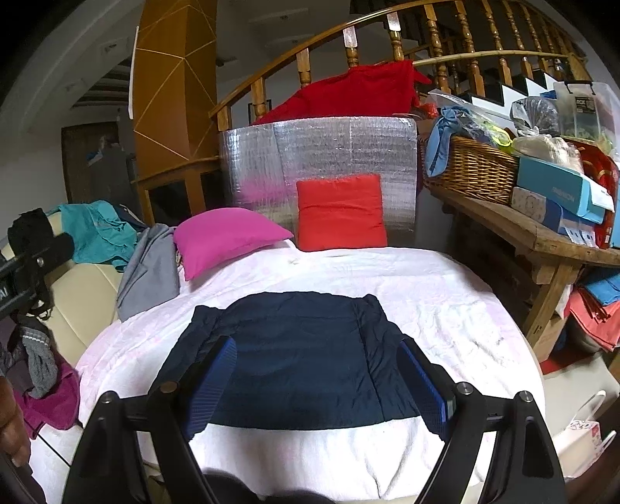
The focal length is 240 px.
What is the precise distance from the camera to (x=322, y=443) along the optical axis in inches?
11.63

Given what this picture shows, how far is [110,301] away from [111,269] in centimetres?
12.3

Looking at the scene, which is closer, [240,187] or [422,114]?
[422,114]

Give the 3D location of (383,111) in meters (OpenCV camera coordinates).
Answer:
(0.322, -0.741, 0.893)

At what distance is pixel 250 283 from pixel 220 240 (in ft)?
0.566

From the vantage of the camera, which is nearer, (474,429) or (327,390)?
(474,429)

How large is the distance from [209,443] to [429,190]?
1.257 metres

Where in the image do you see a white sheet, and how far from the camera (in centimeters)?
[446,310], 53.8 centimeters

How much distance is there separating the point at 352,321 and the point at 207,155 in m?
1.072

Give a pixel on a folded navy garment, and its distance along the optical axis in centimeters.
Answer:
[295, 349], 40.3 centimeters

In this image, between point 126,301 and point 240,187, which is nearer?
point 126,301

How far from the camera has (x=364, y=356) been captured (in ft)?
1.281

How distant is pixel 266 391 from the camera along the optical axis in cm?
33.9

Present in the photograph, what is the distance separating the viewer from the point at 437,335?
1.553 feet

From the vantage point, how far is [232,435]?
1.005ft

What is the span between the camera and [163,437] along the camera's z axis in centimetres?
4.7

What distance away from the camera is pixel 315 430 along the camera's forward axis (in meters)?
0.313

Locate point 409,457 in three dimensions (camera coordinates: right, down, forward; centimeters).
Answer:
(14.3, 27.9, 25.6)

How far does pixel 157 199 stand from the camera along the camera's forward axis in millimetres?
1010
